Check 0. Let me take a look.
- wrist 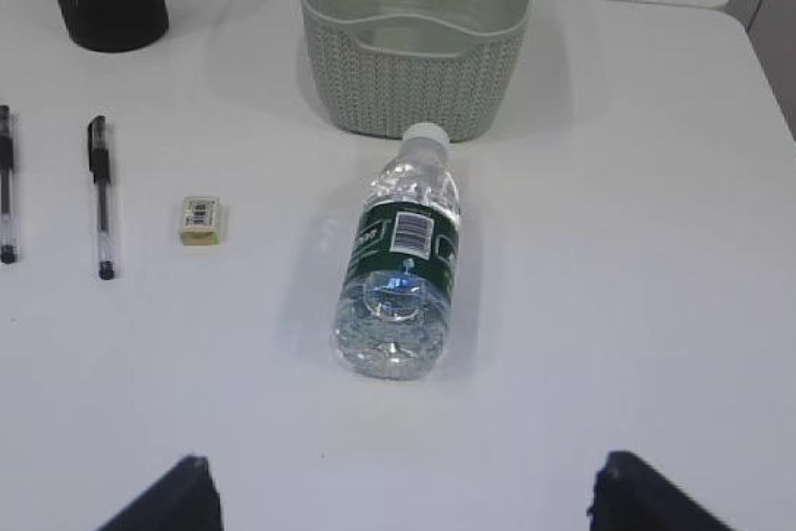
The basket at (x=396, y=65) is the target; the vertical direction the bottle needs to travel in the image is up.
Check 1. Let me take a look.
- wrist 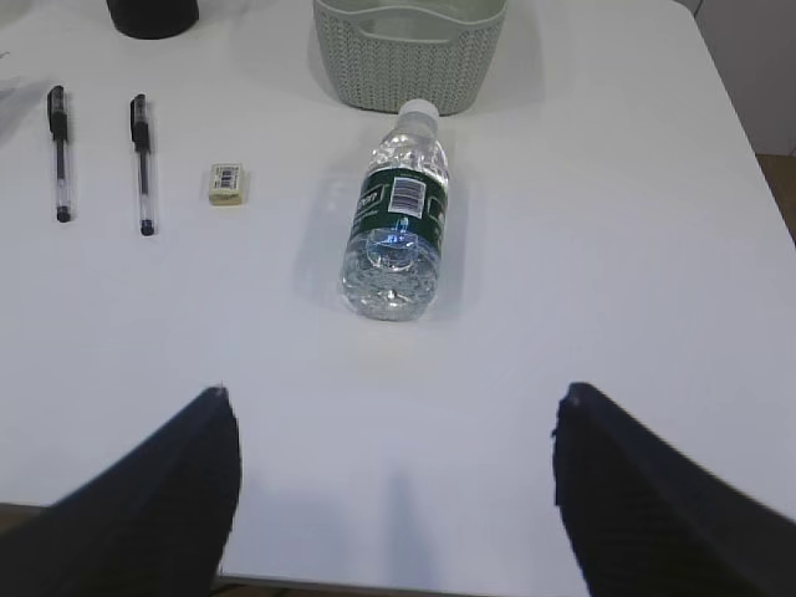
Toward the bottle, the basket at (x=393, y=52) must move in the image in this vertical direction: down.
